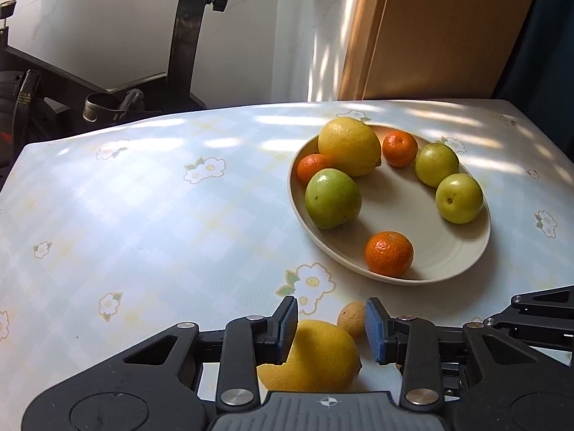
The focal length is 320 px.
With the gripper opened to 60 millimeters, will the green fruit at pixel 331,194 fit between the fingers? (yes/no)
yes

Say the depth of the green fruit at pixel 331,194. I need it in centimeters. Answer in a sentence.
Looking through the camera, the green fruit at pixel 331,194 is about 24.2 centimeters away.

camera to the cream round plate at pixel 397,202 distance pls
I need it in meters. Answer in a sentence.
In camera coordinates, the cream round plate at pixel 397,202 has a depth of 0.304 meters.

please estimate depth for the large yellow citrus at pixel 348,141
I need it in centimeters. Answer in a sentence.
Relative to the camera, the large yellow citrus at pixel 348,141 sits at a depth of 27.6 centimeters.

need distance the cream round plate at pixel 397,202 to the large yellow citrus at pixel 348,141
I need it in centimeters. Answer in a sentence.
The large yellow citrus at pixel 348,141 lies at a distance from the cream round plate at pixel 397,202 of about 7.7 centimeters.

